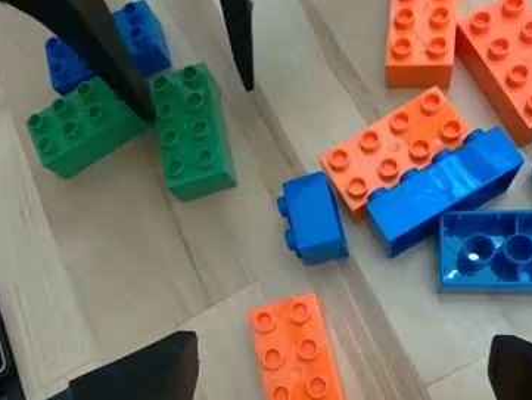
If the picture were gradually cropped from its right side, which of the small green studded plastic brick near <87, 123> or the green block near <186, 93> would survive longer?
[A] the small green studded plastic brick
[B] the green block
Answer: [A]
In pixel coordinates where y counts downward from the top row, which of the small green studded plastic brick near <87, 123> or the blue block near <513, 251> has the smaller y value?
[A] the blue block
[B] the small green studded plastic brick
Answer: [B]
If you had to point to where the green block near <186, 93> is, would you point left or right of centre?
[A] left
[B] right
Answer: [A]
Trimming the image from the bottom edge upward, which of the green block near <186, 93> or the blue block near <513, 251> stays visible longer?
[A] the green block
[B] the blue block
Answer: [A]
